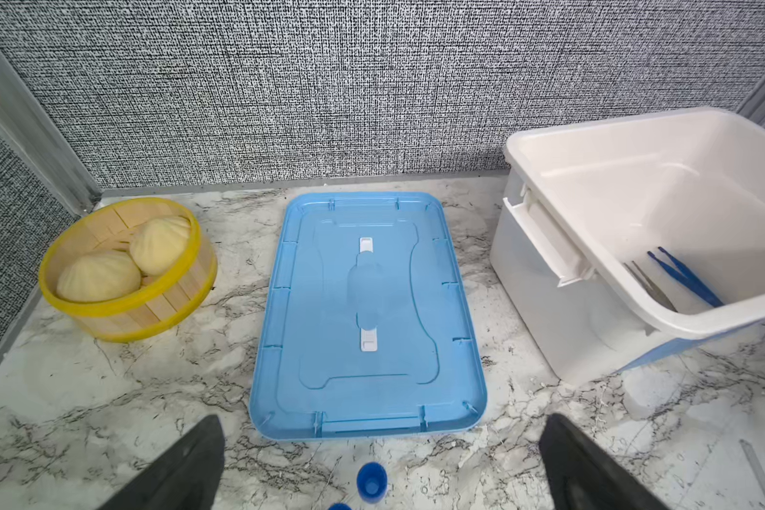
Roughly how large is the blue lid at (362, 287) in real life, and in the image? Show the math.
Physical size ≈ 32.7 cm
Edges: (358, 192), (369, 436)
Size in pixels = √((369 - 358)² + (436 - 192)²) = 244 px
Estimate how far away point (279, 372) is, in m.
0.352
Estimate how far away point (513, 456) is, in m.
0.316
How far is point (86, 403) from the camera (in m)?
0.332
